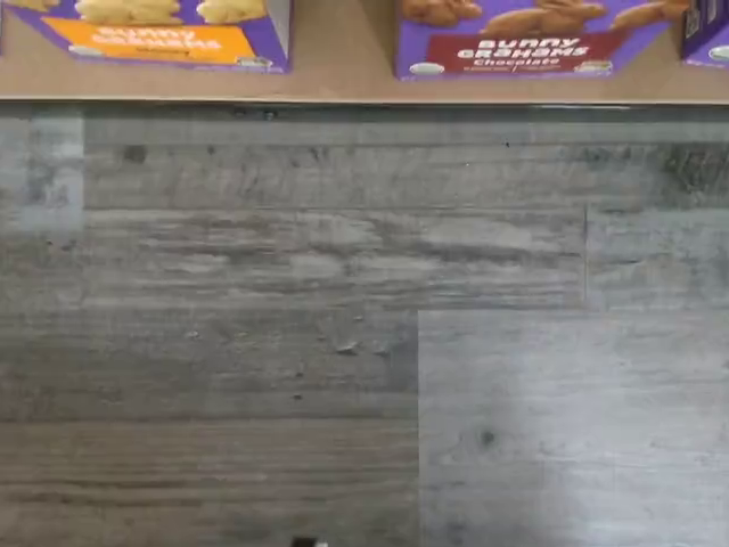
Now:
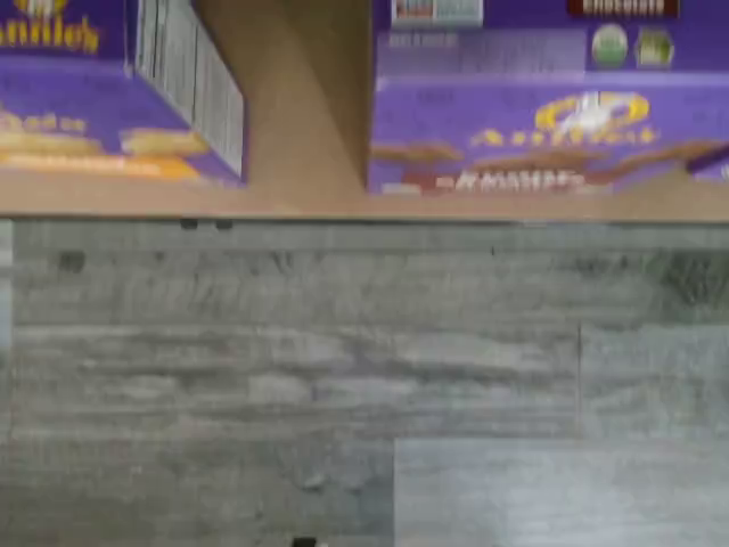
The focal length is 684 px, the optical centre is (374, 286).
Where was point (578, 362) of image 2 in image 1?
[584, 243]
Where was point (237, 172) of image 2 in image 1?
[285, 54]
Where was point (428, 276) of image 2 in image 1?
[449, 166]
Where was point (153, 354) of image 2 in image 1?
[206, 235]
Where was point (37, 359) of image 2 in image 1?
[105, 239]
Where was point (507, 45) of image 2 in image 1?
out of view
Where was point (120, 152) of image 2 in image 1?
[193, 20]
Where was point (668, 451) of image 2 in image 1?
[663, 322]
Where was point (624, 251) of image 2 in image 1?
[627, 144]
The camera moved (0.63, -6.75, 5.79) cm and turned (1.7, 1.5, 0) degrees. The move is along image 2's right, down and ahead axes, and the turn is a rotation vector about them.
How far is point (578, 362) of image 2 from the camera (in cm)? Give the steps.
Same point in image 1: (584, 243)
Lens distortion: small
With the camera's turn undone = (584, 243) rotated by (-1.7, -1.5, 0) degrees = (564, 264)
Parallax in y = 264 - 362 = -98 px
Pixels from centre = 264 - 286 = -22 px
Depth = (focal length * move down - pixels from centre * move ahead) / parallax = (684 * (-6.75) - (-22) * 5.79) / (-98) = (-4617 - (-127.38)) / (-98) = -4489.62 / (-98) = 45.8 cm
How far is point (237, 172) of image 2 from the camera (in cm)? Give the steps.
Same point in image 1: (285, 54)
Lens distortion: small
With the camera's turn undone = (285, 54) rotated by (-1.7, -1.5, 0) degrees = (268, 76)
Parallax in y = 76 - 172 = -96 px
Pixels from centre = 76 - 286 = -210 px
Depth = (focal length * move down - pixels from centre * move ahead) / parallax = (684 * (-6.75) - (-210) * 5.79) / (-96) = (-4617 - (-1215.9)) / (-96) = -3401.1 / (-96) = 35.4 cm
